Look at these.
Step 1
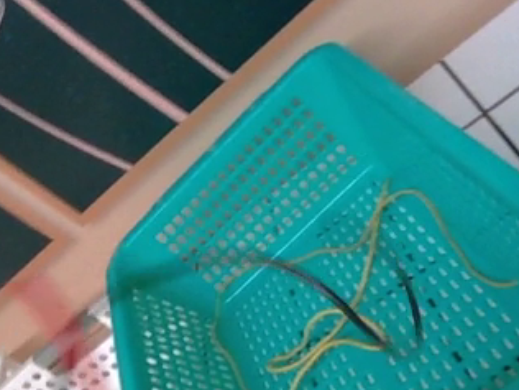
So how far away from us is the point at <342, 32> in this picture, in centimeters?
57.7 centimetres

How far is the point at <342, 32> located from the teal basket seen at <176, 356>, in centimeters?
30.8 centimetres

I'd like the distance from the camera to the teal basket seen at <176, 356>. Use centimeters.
47.5 centimetres

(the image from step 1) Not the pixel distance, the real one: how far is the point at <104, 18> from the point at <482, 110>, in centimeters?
30.8 centimetres

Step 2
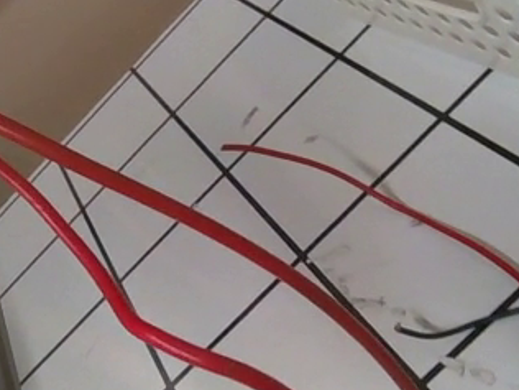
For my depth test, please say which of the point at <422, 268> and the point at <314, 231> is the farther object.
the point at <314, 231>

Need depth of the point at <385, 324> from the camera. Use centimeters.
28.7 centimetres

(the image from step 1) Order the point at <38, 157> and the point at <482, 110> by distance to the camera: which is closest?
the point at <482, 110>

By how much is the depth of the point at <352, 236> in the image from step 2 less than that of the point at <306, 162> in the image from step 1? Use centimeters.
22.1 centimetres

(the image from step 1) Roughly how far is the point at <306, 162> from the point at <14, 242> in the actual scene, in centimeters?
31.0 centimetres

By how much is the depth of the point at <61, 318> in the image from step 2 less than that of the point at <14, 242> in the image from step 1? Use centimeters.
20.9 centimetres

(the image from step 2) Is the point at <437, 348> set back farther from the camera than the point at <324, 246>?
no

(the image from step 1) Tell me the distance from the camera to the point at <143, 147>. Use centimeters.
60.8 centimetres

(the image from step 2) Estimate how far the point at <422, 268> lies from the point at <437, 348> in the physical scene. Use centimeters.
4.0 centimetres

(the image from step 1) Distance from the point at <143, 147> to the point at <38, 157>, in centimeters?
9.7 centimetres

